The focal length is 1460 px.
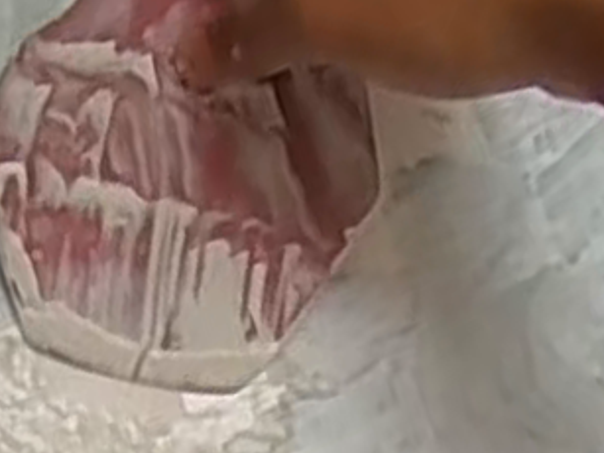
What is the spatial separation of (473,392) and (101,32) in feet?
0.445

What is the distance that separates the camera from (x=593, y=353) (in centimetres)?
40.4

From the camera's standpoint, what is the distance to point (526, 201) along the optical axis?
414 millimetres

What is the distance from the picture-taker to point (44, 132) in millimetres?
373

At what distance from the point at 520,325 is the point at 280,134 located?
0.275ft

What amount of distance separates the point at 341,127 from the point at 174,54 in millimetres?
47

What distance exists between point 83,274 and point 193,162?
0.133 ft

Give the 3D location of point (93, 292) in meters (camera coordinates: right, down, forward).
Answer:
(-0.054, 0.017, 0.373)

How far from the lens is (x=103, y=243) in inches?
14.75

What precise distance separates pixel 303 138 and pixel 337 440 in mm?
79

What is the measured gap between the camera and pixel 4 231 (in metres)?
0.371

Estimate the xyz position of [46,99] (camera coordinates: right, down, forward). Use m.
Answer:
(-0.066, -0.033, 0.374)

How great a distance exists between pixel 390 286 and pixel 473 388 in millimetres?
35

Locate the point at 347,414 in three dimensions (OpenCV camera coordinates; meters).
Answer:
(0.012, 0.049, 0.384)

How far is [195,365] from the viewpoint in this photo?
1.234 feet

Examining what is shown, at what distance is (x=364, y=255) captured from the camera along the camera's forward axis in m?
0.400

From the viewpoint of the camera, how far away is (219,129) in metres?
0.379

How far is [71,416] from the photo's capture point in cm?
36.7
